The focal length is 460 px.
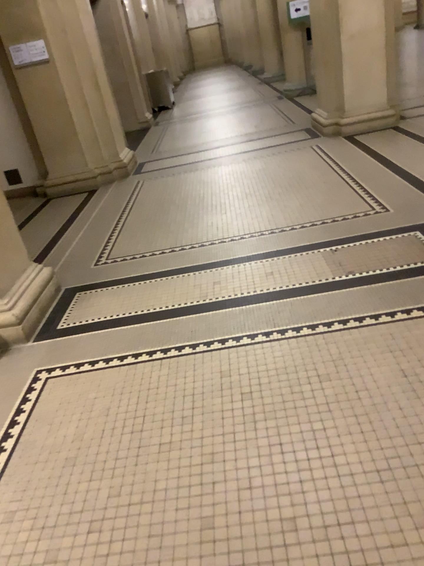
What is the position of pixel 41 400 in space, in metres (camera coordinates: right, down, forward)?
(-0.84, 0.61, 2.30)

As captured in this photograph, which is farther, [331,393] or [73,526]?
[331,393]

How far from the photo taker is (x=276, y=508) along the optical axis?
1537 millimetres

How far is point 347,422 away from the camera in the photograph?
180 cm

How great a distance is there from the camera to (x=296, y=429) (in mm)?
1821

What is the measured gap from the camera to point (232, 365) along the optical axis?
2.26 m

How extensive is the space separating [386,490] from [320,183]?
342 centimetres

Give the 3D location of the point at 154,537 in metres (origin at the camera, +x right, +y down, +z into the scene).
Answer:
(-0.19, 0.85, 1.53)

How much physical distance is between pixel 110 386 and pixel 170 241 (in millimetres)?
1854

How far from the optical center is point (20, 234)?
14.7 feet

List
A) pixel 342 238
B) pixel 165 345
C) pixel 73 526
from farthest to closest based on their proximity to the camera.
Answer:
pixel 342 238
pixel 165 345
pixel 73 526

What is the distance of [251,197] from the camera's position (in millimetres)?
4547

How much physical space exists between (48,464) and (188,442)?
0.58m

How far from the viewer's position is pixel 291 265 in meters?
3.11

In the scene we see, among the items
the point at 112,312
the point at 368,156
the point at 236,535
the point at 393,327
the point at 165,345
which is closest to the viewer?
the point at 236,535

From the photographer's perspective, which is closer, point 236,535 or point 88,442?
point 236,535

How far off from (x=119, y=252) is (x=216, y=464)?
2.48m

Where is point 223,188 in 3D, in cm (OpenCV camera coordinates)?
(13, -95, 498)

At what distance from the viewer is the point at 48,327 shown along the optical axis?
296cm

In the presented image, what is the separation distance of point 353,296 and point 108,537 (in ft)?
5.66

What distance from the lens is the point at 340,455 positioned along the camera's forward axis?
5.49 feet

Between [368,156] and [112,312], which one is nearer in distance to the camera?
[112,312]

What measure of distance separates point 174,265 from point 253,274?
67 cm
